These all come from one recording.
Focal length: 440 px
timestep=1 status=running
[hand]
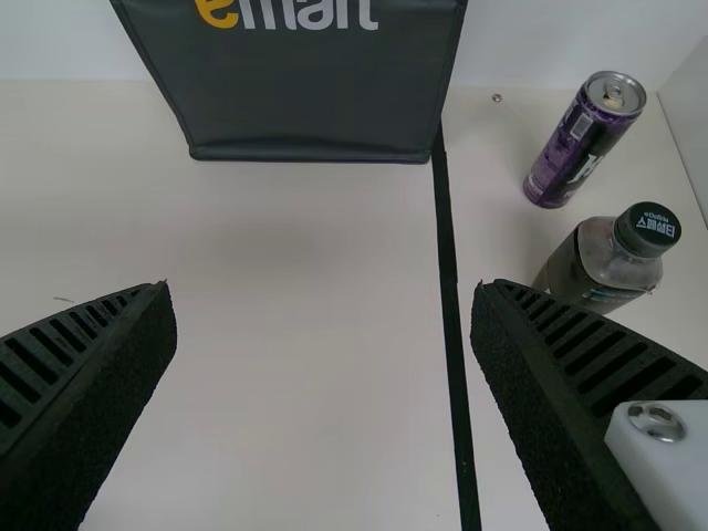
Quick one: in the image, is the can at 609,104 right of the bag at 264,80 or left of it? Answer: right
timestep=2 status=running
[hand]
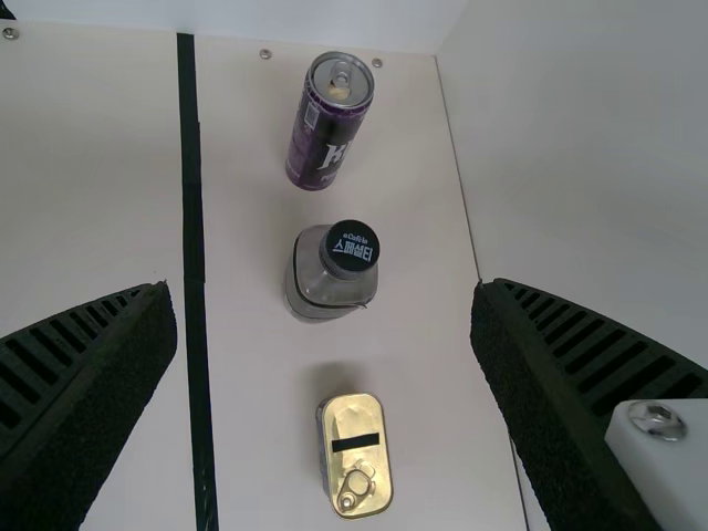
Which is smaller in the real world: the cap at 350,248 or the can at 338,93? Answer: cap
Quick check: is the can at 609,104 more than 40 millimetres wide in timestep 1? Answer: yes
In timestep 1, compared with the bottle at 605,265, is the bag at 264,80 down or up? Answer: up
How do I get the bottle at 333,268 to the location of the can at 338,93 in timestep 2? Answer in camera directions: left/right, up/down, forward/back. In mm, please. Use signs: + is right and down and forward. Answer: +1, -139, +51
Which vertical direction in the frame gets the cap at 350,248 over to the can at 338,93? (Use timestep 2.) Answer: up
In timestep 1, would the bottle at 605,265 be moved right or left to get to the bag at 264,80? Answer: left
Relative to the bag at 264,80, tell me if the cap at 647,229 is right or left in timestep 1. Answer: right
